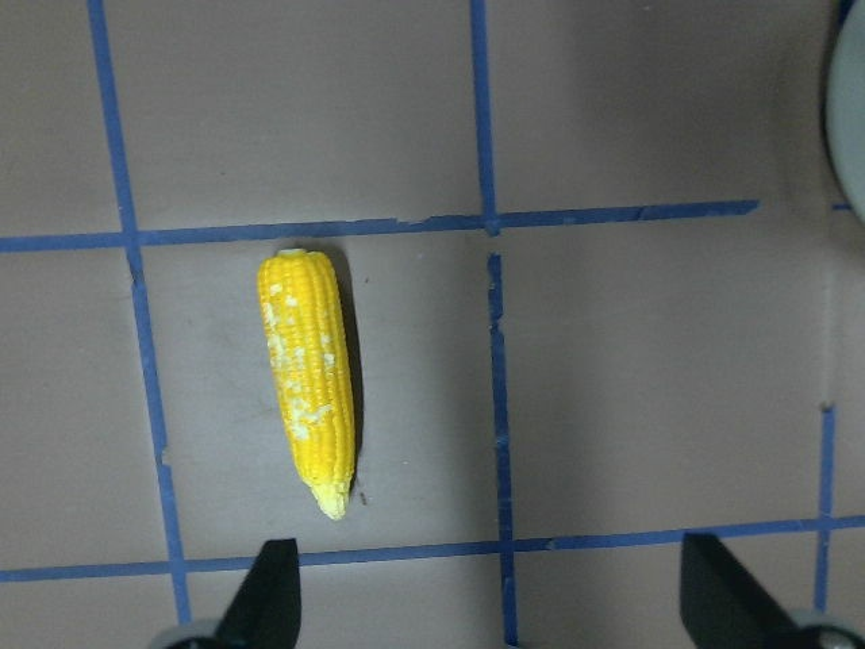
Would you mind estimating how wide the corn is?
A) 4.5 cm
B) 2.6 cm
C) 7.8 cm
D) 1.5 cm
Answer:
A)
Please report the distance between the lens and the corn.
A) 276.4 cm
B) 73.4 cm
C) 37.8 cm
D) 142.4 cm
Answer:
C)
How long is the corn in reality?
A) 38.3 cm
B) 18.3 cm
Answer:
B)
